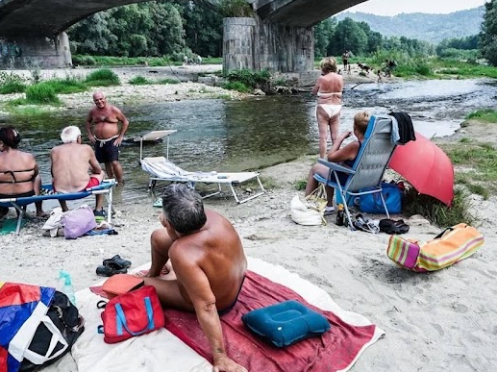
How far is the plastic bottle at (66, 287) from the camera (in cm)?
342.5
